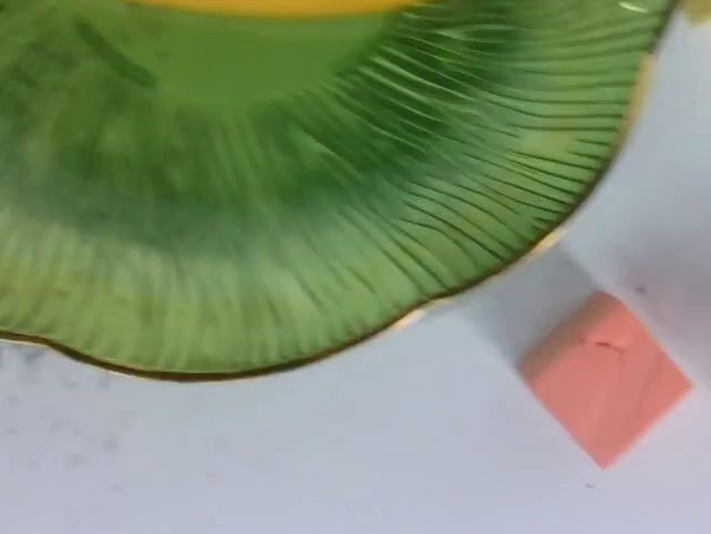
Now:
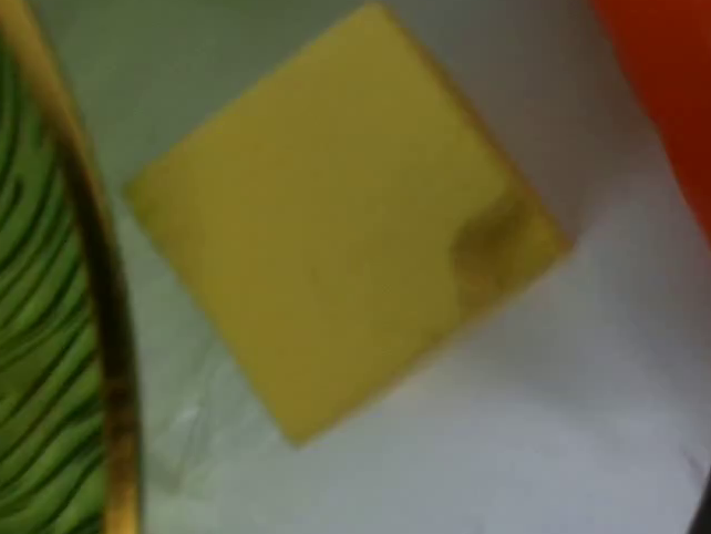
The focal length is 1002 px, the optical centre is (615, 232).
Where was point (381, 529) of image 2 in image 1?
[673, 100]
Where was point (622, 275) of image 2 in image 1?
out of view
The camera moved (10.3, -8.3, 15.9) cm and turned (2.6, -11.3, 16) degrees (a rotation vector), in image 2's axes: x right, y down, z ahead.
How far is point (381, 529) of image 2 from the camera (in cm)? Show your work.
In image 1: (673, 100)
Lens distortion: small
With the camera's turn undone = (673, 100) rotated by (-2.6, 11.3, -16) degrees = (839, 104)
Parallax in x = 839 − 381 = 458 px
Pixels from centre = 839 − 615 = 224 px
Depth = (focal length × move right − pixels from centre × move ahead) ÷ parallax = (1002 × 10.3 − 224 × 15.9) ÷ 458 = (10320.6 − 3561.6) ÷ 458 = 6759 ÷ 458 = 14.8 cm
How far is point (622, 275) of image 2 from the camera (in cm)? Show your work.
In image 1: out of view, so can't triangulate
Depth ≈ 15.0 cm
